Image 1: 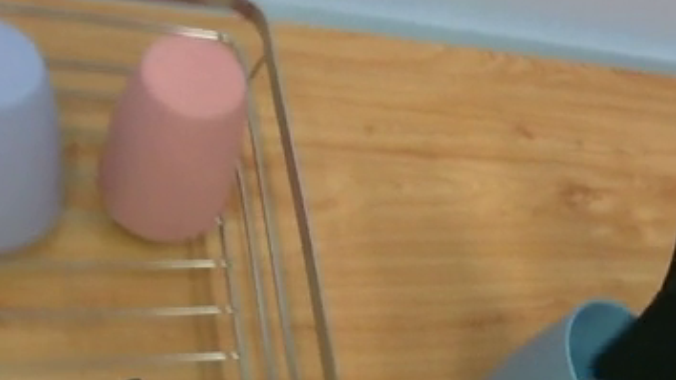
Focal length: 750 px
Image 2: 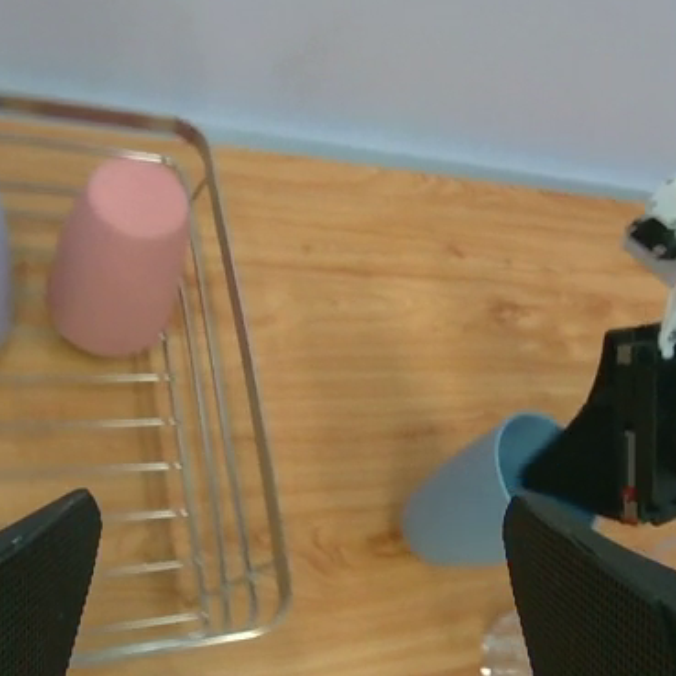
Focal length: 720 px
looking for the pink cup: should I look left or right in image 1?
left

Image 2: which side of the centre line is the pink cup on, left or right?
left

